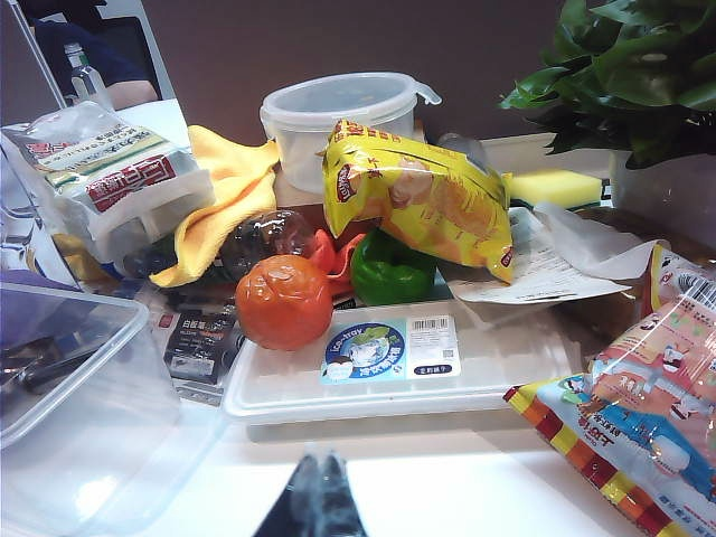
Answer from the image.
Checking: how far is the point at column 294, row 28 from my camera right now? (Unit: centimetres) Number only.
66.5
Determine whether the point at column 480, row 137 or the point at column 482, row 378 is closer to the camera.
point at column 482, row 378
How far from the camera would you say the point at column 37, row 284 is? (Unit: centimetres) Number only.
50.6
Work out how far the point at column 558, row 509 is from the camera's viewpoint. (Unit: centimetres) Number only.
30.4
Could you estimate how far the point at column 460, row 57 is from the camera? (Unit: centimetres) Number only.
65.3
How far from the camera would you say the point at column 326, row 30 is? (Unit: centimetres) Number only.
66.1
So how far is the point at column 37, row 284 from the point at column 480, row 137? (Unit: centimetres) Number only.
55.8
